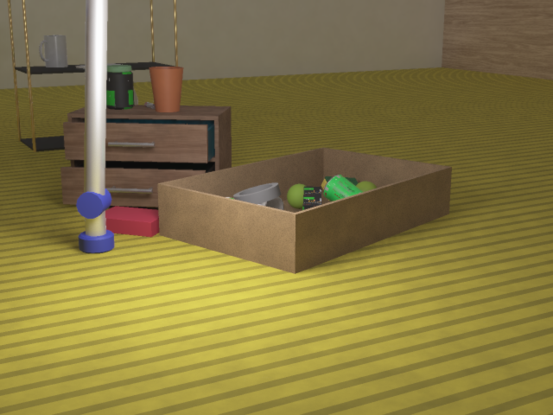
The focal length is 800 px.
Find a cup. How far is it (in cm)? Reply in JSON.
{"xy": [167, 87], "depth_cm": 210.1}
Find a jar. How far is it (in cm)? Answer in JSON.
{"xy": [119, 87], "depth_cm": 215.8}
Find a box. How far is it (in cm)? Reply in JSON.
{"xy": [132, 221], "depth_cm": 181.2}
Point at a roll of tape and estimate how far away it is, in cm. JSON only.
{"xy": [259, 196], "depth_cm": 171.9}
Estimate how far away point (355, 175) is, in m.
2.16
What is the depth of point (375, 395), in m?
1.09
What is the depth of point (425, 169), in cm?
201.5
